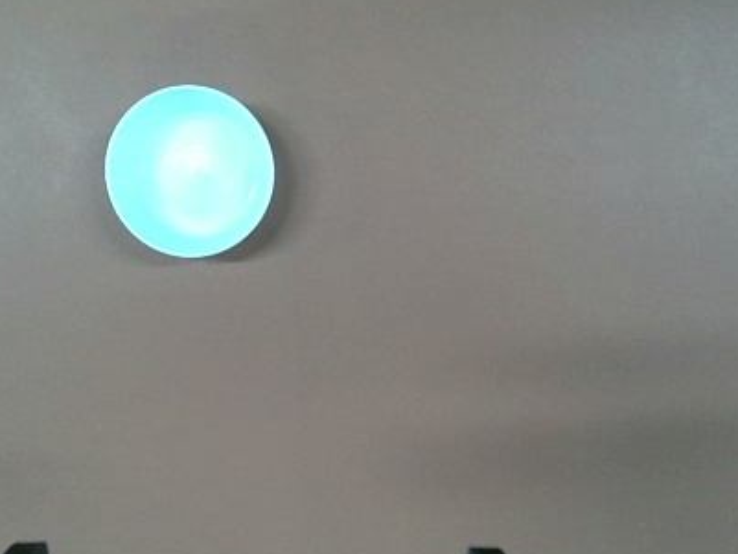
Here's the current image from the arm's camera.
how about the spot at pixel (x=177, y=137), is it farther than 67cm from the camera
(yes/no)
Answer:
No
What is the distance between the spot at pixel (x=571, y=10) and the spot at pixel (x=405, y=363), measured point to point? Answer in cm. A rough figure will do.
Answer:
Looks like 29cm.
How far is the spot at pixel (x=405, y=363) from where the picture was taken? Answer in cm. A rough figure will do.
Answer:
Roughly 56cm from the viewpoint.
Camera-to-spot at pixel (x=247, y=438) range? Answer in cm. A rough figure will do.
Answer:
Roughly 56cm.
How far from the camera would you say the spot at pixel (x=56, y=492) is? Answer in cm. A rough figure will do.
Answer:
Somewhere near 56cm.
